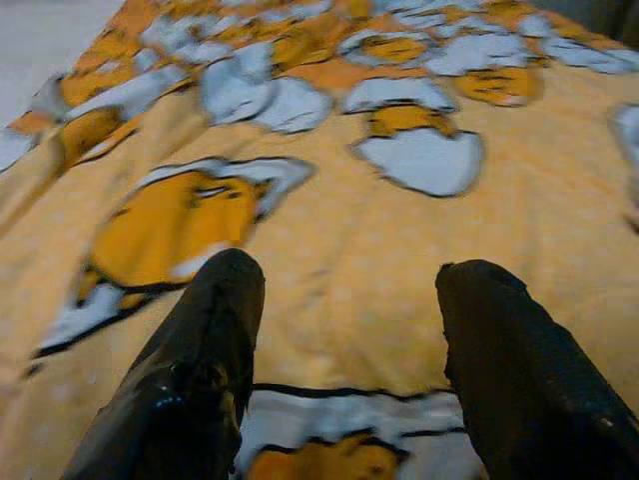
quick q: the point at (220, 161) under 20 cm from the cam?
[A] No
[B] Yes
Answer: [A]
From the camera's point of view, is the point at (298, 314) or the point at (202, 325) farther away?
[A] the point at (298, 314)
[B] the point at (202, 325)
Answer: [A]
Which of these is closer to the viewer: the point at (340, 243) or the point at (395, 62)?
[A] the point at (340, 243)
[B] the point at (395, 62)
Answer: [A]
How far away does the point at (262, 430) sit from the point where this was shot?
[A] 27.2 cm
[B] 13.7 cm
Answer: [A]
